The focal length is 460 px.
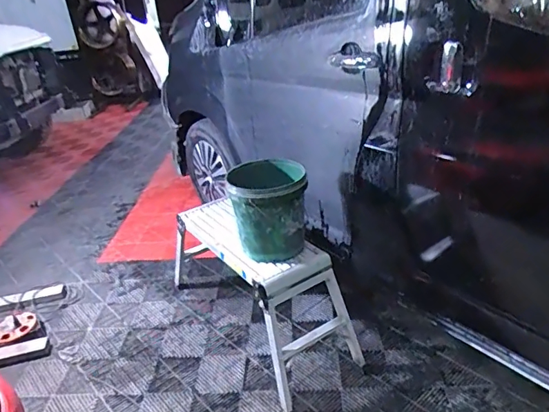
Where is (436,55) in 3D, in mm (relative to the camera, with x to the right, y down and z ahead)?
(475, -441, 1363)

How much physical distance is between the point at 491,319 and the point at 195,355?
1364mm

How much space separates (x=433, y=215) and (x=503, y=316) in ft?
1.92

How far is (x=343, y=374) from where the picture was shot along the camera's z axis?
189.1cm

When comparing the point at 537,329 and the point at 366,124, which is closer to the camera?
the point at 366,124

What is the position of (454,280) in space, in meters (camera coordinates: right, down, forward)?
(0.836, 0.344, 2.152)

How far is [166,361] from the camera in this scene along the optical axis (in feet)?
6.70

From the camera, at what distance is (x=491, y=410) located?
1.68 m

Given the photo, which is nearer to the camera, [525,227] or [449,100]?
[449,100]

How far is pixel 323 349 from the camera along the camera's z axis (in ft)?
6.56

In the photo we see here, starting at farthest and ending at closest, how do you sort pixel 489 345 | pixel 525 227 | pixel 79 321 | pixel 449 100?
pixel 79 321
pixel 525 227
pixel 489 345
pixel 449 100

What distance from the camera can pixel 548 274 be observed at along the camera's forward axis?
6.861 ft

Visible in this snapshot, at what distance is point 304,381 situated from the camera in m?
1.87

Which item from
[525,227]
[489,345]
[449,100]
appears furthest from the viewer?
[525,227]

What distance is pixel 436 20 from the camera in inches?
52.50

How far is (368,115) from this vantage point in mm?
1664

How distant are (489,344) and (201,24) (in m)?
1.94

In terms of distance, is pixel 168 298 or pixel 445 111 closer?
pixel 445 111

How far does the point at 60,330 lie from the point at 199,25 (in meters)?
1.70

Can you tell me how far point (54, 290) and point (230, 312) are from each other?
1095 millimetres

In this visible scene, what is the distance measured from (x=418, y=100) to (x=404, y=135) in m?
0.13

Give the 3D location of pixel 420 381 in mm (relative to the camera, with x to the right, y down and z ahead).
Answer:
(575, 691, 1831)
